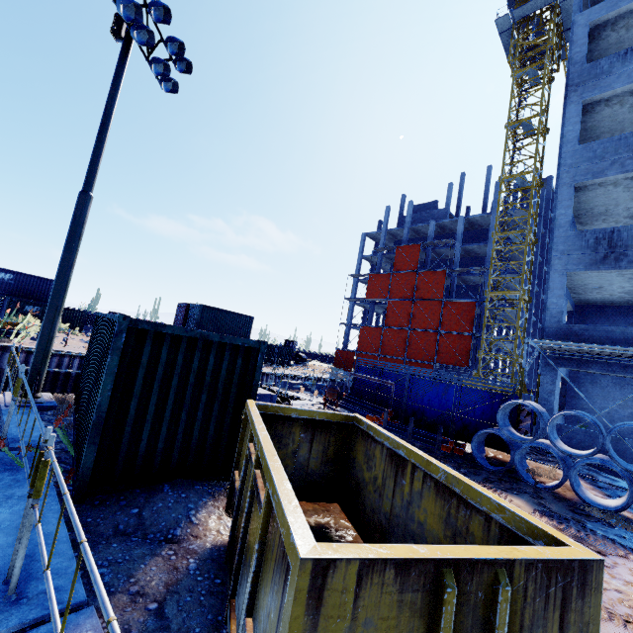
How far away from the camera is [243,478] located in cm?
376

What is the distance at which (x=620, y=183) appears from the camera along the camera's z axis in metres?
13.9

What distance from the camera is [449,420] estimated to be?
1218 centimetres

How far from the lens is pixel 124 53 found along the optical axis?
30.2 ft

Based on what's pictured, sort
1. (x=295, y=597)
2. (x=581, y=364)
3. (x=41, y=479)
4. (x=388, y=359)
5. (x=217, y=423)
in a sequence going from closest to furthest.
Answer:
(x=295, y=597), (x=41, y=479), (x=217, y=423), (x=581, y=364), (x=388, y=359)

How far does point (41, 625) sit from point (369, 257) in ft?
172

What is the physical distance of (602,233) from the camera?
502 inches

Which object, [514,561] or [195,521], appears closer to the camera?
[514,561]

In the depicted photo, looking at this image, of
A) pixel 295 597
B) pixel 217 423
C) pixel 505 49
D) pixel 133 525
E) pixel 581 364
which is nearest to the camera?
pixel 295 597

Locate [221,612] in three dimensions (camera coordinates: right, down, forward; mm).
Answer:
(-908, 2817, 3010)

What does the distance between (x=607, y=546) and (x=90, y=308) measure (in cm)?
9541

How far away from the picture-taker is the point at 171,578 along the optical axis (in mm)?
3312

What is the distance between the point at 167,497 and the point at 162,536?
0.71m

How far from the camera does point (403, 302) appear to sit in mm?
43312

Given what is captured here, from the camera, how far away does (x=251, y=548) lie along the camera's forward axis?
269 cm

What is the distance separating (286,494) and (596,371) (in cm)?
1484

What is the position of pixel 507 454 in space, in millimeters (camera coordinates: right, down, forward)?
(6430, 4635, 10633)

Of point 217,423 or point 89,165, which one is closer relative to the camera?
point 217,423

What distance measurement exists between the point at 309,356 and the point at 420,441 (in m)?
41.3

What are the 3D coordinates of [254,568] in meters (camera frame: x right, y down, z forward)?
(-0.44, 1.78, 2.24)

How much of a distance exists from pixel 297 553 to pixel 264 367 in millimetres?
32815

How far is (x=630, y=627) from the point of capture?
3.99 meters

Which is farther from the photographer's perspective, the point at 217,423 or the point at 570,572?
the point at 217,423
